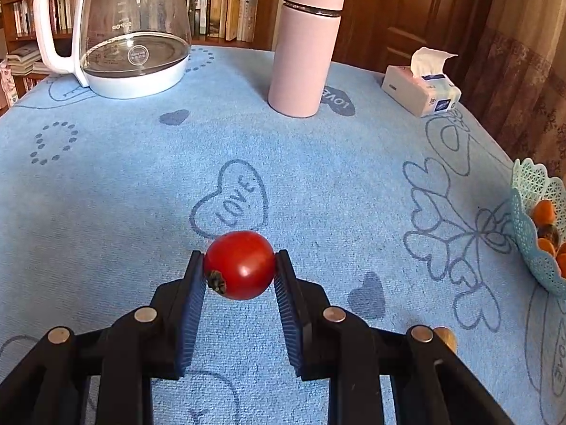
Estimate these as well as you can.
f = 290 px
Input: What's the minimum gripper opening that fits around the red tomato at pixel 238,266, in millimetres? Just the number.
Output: 28
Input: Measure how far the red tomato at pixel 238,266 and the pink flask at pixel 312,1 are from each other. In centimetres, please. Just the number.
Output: 25.8
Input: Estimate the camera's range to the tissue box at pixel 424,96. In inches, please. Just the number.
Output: 14.3
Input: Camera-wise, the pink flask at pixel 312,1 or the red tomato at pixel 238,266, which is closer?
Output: red tomato
